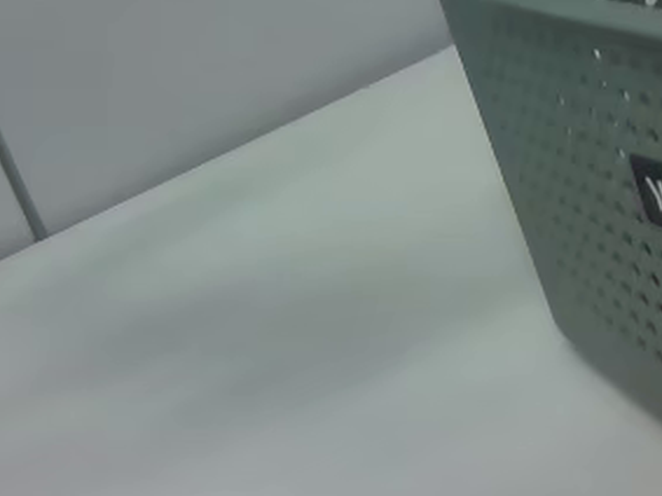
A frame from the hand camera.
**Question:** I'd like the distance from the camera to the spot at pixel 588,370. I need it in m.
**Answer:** 0.524 metres

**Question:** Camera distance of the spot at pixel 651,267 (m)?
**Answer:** 0.421 metres

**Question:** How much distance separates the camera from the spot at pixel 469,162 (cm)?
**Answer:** 74.2 centimetres

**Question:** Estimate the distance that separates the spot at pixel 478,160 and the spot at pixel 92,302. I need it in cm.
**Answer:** 21.8 centimetres

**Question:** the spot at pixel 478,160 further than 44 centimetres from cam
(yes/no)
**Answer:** Yes

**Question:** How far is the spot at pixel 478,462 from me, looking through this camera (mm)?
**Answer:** 499 millimetres

